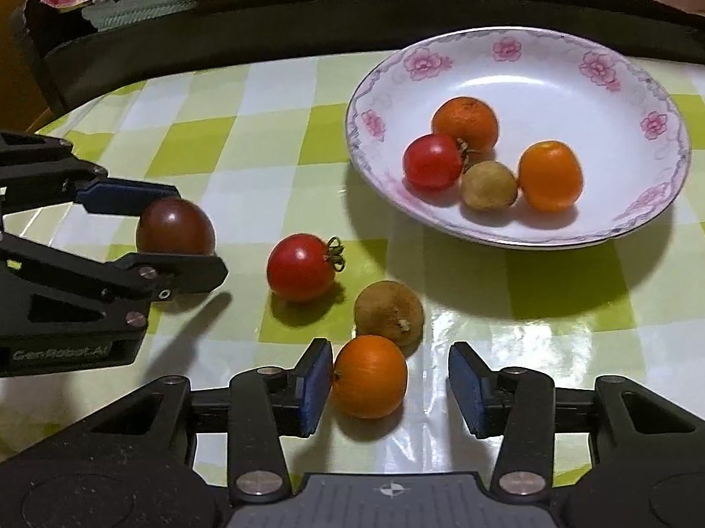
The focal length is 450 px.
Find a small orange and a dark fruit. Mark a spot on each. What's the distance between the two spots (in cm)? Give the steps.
Small orange: pixel (550, 175), depth ≈ 19.3 cm
Dark fruit: pixel (171, 224), depth ≈ 18.5 cm
Gap across the image ≈ 17.2 cm
Depth gap = 19.3 - 18.5 = 0.8 cm
Straight-line distance = sqrt(gap across the image^2 + depth gap^2) = sqrt(17.2^2 + 0.8^2) = 17.2 cm
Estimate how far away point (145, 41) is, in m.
0.337
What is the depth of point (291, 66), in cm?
32.0
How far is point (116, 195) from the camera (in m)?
0.180
